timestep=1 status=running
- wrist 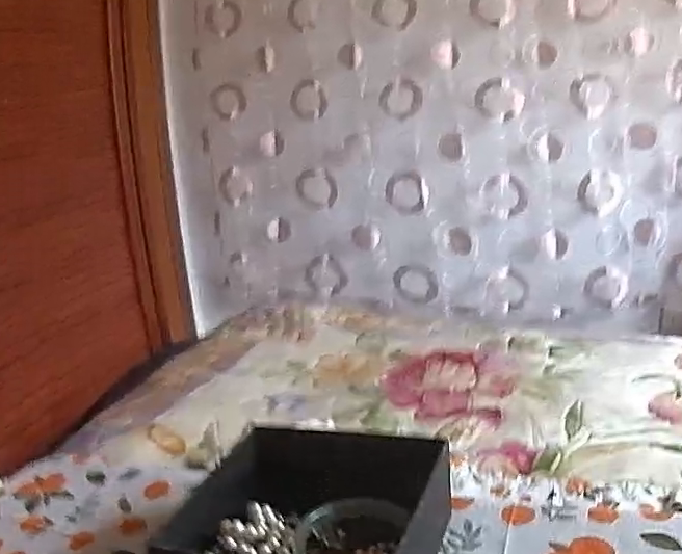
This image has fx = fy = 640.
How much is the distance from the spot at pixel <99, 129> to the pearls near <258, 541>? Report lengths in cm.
120 centimetres
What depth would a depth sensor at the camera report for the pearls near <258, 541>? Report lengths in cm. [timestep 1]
33 centimetres
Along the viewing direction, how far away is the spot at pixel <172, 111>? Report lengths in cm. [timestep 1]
241 centimetres
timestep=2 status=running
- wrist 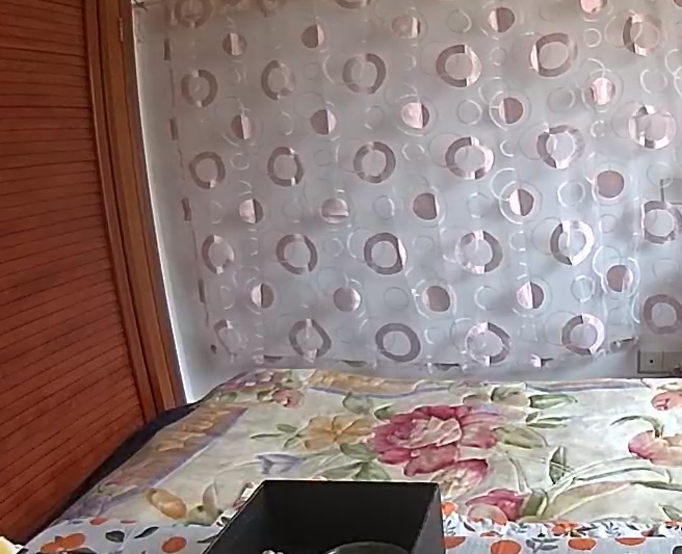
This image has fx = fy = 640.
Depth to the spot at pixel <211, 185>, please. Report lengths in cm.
242 centimetres
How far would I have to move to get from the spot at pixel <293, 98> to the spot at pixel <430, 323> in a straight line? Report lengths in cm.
96 centimetres
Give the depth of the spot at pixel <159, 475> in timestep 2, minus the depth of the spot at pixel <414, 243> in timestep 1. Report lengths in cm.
-114 centimetres
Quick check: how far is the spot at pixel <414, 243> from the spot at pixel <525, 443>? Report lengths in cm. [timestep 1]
134 centimetres
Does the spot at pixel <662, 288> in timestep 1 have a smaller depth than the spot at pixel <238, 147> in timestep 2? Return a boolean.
True
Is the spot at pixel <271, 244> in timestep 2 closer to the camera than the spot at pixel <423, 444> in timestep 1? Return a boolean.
False
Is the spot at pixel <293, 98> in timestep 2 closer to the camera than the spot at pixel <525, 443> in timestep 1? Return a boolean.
False
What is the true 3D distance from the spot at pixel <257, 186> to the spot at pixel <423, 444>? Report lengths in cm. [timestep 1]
210 centimetres
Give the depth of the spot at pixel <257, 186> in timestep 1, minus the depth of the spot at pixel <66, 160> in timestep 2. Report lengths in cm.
107 centimetres
